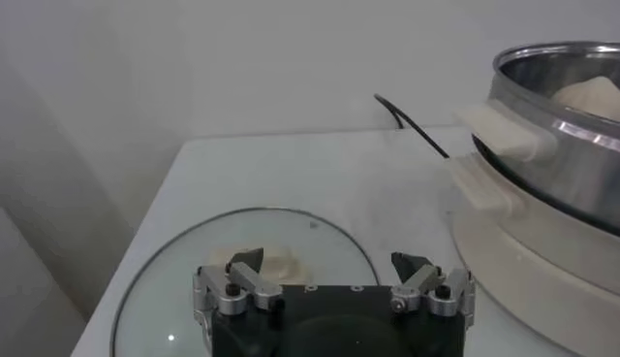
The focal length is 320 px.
quick q: the point at (595,311) farther from cam than the bun at (592,94)?
Options: No | Yes

No

